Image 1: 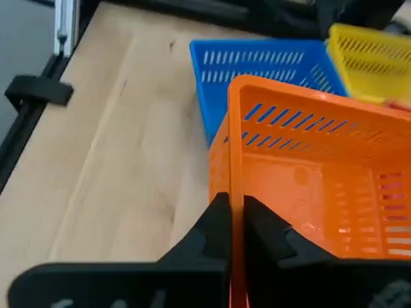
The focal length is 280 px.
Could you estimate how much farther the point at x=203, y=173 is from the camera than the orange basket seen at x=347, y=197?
9.5 cm
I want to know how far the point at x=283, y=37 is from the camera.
38.1 cm
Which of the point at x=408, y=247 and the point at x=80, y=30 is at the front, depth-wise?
the point at x=408, y=247
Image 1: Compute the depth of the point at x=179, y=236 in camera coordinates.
24.0 cm
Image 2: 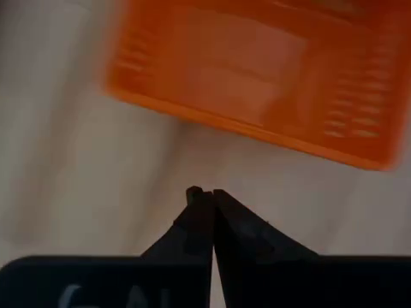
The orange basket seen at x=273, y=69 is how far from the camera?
20.6 cm
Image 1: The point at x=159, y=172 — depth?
26.6 cm
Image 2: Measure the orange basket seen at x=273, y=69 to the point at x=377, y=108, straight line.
7.4 cm
